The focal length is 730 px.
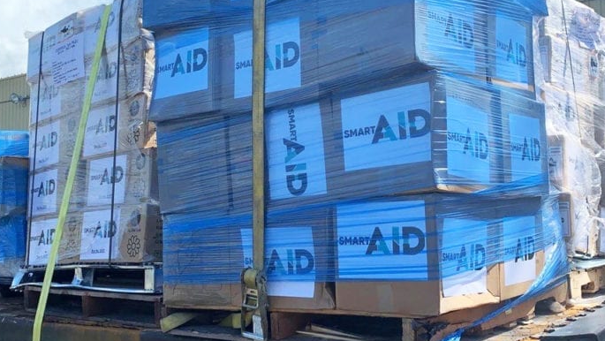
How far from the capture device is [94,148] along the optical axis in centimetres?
337

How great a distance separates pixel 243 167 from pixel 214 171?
131 mm

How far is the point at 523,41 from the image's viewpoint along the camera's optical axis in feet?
8.91

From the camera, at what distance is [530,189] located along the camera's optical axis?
2.59 m

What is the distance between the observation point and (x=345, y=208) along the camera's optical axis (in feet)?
7.40

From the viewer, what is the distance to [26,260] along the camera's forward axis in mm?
3775

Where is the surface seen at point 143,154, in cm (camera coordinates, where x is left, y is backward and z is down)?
(69, -314, -7)

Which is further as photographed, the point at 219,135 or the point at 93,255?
the point at 93,255

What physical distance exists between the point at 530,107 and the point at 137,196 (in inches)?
65.2

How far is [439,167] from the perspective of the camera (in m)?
2.10

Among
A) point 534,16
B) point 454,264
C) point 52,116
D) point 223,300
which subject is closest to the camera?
point 454,264

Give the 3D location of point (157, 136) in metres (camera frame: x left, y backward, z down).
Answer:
(0.56, -2.77, -0.13)

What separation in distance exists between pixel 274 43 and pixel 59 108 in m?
1.67

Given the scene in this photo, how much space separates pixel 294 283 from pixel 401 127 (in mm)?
620

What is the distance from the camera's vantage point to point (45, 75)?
382 centimetres

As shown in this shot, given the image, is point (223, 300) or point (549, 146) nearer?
point (223, 300)

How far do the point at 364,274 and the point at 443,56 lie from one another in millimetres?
699

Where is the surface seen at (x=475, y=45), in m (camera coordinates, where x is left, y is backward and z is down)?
(-0.56, -2.38, -0.41)

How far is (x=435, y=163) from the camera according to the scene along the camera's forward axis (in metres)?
2.09

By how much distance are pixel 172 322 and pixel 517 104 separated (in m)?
1.47

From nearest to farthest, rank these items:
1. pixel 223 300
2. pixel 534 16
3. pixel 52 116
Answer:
pixel 223 300 < pixel 534 16 < pixel 52 116

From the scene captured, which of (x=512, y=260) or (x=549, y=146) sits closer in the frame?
(x=512, y=260)

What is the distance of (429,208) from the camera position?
210cm
